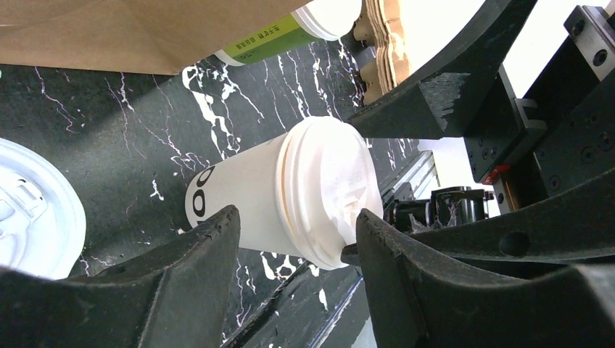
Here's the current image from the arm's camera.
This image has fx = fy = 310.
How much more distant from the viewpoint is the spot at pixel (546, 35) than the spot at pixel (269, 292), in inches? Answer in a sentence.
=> The extra depth of the spot at pixel (546, 35) over the spot at pixel (269, 292) is 10.1 inches.
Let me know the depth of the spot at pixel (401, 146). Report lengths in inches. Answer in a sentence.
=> The distance from the camera to the spot at pixel (401, 146) comes out to 24.2 inches.
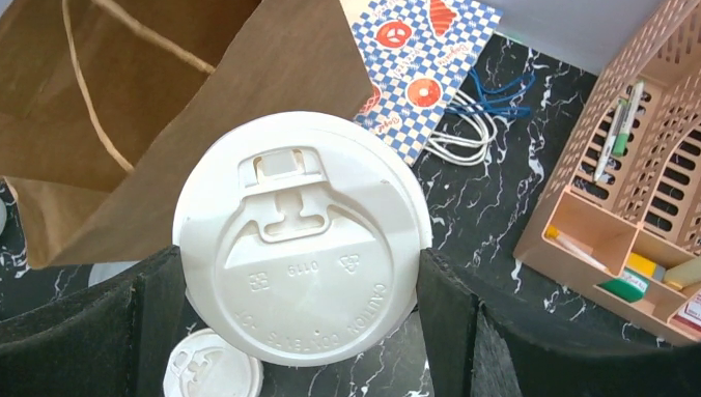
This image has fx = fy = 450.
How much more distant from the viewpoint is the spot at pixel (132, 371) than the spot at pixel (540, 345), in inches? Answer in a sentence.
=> The extra depth of the spot at pixel (132, 371) over the spot at pixel (540, 345) is 1.1 inches.
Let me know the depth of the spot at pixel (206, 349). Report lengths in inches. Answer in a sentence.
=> The distance from the camera to the spot at pixel (206, 349) comes out to 15.9 inches.
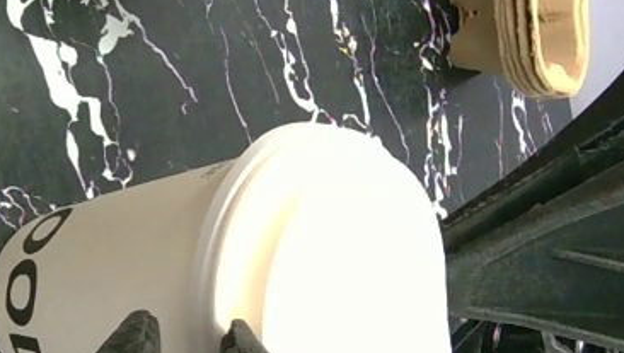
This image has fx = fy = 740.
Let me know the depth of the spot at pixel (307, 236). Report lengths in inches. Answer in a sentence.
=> The distance from the camera to the spot at pixel (307, 236) comes out to 6.4 inches.
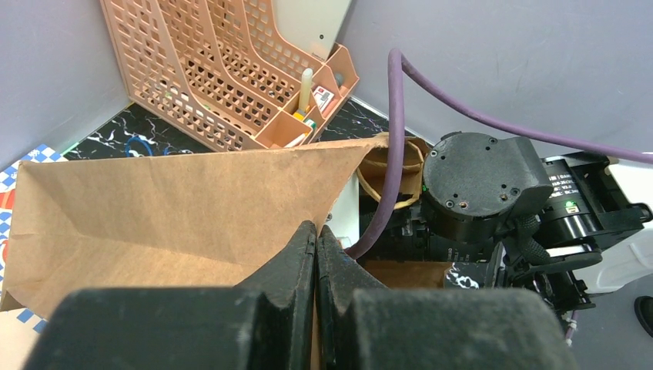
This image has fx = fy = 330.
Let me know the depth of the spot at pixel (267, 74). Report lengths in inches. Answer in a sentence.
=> The distance from the camera to the spot at pixel (267, 74) comes out to 25.9 inches.
